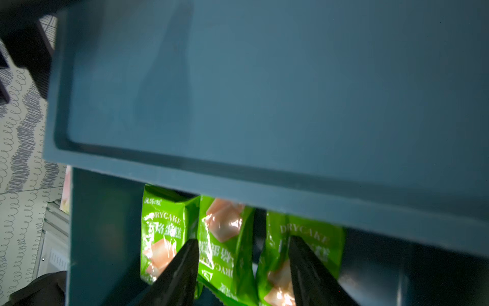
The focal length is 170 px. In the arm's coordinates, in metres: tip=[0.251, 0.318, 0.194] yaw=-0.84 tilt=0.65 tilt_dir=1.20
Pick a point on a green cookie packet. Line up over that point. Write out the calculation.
Green cookie packet: at (323, 236)
Going straight down, the gripper lands at: (248, 240)
Offset right in the picture: about 0.042 m
Offset up in the picture: about 0.007 m
Picture right, in the arm's axes = (cos(yaw), sin(yaw)) = (cos(-0.84), sin(-0.84)) = (0.667, -0.745)
Picture up, in the arm's axes = (-sin(yaw), cos(yaw)) = (0.745, 0.667)
Move = offset right * picture right + offset up * picture up = 0.042 * (0.667, -0.745) + 0.007 * (0.745, 0.667) = (0.033, -0.027) m
New position = tip + move = (0.251, 0.318) + (0.033, -0.027) = (0.284, 0.291) m
Distance to move = sqrt(0.033^2 + (-0.027)^2) = 0.043 m
Lined up already (within 0.02 m)? 0.043 >= 0.02, so no
